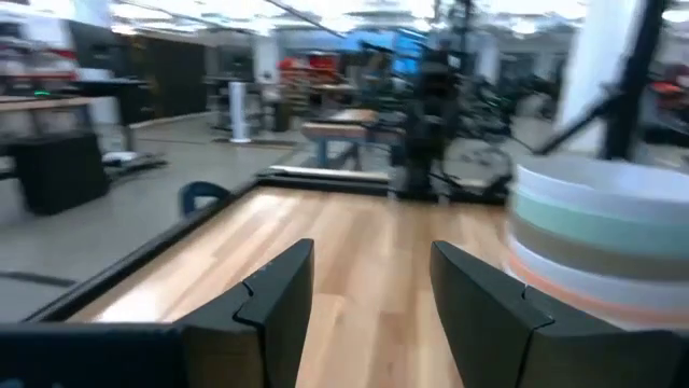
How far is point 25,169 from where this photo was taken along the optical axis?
2676 millimetres

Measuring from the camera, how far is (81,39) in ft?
11.514

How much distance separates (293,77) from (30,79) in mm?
3260

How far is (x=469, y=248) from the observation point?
544mm

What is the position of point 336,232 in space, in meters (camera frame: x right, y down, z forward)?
(-0.018, 0.059, 0.589)

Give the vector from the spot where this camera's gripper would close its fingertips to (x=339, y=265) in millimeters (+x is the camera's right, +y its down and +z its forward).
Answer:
(-20, 77, 380)

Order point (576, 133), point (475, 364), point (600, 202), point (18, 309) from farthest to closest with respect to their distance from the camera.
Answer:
1. point (18, 309)
2. point (576, 133)
3. point (600, 202)
4. point (475, 364)

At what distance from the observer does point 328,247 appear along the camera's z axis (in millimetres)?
537

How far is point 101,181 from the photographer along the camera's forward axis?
319.5 centimetres

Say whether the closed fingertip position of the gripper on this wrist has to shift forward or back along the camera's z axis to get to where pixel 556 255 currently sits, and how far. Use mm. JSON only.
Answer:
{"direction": "forward", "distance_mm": 153}

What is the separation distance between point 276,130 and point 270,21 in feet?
5.543

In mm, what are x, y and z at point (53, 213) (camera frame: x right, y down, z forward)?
(-2372, 137, 2782)

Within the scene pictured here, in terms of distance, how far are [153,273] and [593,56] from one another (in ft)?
14.129

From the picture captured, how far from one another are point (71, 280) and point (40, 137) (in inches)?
64.06

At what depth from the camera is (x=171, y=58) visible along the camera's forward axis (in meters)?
5.118

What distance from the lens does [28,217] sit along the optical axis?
270.9 cm

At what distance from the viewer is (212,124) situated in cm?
601.6

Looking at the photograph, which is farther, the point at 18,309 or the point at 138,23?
the point at 138,23

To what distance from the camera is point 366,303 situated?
410mm

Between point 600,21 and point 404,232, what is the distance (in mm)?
4033

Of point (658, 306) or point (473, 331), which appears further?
point (658, 306)

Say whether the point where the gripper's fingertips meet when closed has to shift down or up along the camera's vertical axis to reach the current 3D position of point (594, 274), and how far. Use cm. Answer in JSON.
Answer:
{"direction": "down", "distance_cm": 3.7}

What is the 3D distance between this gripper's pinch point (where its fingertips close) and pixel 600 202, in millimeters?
200

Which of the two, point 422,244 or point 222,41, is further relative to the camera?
point 222,41

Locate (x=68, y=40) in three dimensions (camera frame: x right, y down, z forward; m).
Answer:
(-2.744, -1.541, 3.393)

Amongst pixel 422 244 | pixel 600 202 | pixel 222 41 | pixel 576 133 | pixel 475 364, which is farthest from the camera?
pixel 222 41

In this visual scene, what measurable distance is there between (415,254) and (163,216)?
282.6 cm
